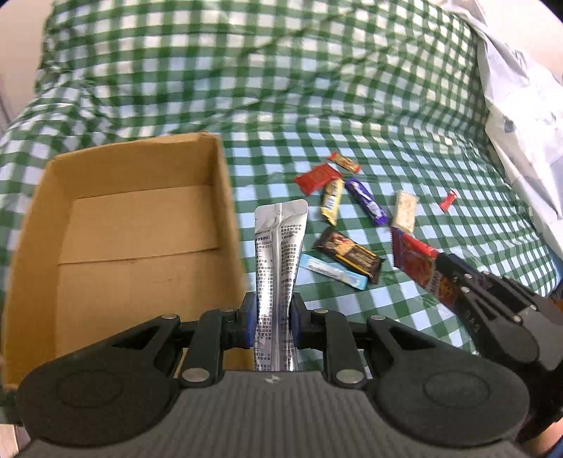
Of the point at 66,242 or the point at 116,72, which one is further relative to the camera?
the point at 116,72

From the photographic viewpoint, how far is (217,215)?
0.379 meters

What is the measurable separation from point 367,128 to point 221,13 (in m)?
0.462

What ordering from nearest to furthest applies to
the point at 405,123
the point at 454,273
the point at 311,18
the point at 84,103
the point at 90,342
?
the point at 454,273 → the point at 90,342 → the point at 84,103 → the point at 311,18 → the point at 405,123

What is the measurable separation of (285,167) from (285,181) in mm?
37

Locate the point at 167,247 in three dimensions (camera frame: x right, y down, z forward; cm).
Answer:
(-15.1, 1.8, 35.1)

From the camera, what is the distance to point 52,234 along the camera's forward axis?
0.288 metres

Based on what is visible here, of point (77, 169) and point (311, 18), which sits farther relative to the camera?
point (311, 18)

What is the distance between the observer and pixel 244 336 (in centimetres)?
9.7

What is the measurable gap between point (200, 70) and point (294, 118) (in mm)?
250

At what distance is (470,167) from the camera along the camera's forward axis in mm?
636

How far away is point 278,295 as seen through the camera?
5.27 inches

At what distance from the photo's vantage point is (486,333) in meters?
0.122

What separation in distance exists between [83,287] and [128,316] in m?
0.086

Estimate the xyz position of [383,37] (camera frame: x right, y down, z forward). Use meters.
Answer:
(0.278, -0.499, 0.481)

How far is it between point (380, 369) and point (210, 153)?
1.197ft

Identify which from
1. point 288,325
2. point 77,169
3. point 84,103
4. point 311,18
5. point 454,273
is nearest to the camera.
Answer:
point 288,325

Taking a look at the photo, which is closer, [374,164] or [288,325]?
[288,325]

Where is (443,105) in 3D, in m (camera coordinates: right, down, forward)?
(0.541, -0.410, 0.629)

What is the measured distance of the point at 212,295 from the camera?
0.324 m

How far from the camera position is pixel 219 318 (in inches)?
3.69

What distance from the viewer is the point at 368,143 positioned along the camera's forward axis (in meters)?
0.601

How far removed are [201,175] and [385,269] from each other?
342 mm
